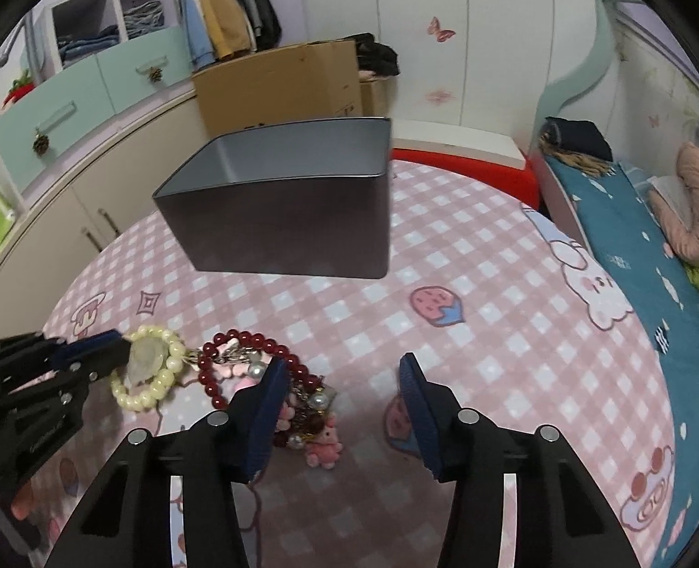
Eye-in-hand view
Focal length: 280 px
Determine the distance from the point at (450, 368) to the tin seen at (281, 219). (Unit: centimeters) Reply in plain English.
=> Estimated: 11.5 cm.
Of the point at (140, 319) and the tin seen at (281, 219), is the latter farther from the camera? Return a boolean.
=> false
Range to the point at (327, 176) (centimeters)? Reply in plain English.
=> 12.2 cm.
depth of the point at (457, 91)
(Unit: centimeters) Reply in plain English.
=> I'd say 105.4 cm.
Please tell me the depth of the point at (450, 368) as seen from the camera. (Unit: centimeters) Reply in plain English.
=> 13.0 cm from the camera.
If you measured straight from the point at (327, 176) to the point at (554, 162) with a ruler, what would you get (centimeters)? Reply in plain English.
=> 125.4 cm
